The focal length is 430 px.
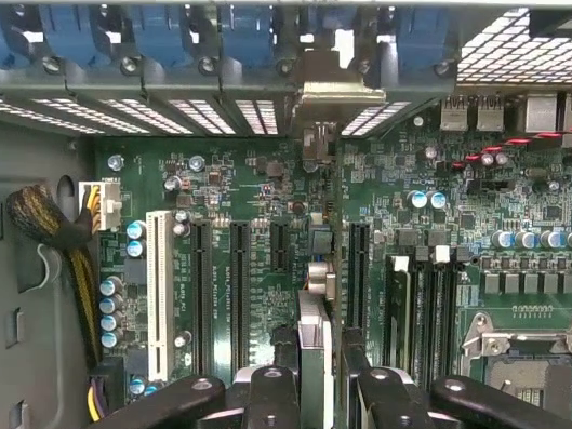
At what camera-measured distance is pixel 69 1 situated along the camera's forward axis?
0.235 feet

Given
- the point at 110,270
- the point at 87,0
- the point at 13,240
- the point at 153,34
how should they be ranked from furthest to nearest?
the point at 110,270 > the point at 13,240 > the point at 153,34 > the point at 87,0

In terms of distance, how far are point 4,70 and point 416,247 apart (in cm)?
17.5

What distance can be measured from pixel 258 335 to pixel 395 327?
0.234 ft

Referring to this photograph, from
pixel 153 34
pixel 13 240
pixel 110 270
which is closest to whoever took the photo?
pixel 153 34

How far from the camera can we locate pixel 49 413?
19.1cm

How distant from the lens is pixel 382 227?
22.2 centimetres

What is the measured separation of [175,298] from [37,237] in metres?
0.08

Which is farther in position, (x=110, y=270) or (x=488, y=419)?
(x=110, y=270)

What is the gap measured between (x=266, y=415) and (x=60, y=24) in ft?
0.32

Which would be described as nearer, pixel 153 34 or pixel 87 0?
pixel 87 0

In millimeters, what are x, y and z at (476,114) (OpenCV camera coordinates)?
(92, -49, 204)

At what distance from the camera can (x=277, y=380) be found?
10.3cm

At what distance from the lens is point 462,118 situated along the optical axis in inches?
7.98

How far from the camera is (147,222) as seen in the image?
20.9 cm

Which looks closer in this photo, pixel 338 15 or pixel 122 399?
pixel 338 15

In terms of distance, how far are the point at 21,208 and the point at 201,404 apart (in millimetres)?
108

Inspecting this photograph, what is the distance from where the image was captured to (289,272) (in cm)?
22.3

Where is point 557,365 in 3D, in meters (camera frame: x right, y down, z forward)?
(0.146, 0.082, 0.224)

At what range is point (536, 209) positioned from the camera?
221mm

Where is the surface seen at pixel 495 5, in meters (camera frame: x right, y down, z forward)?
(0.035, -0.035, 0.071)

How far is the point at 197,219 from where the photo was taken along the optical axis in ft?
0.72
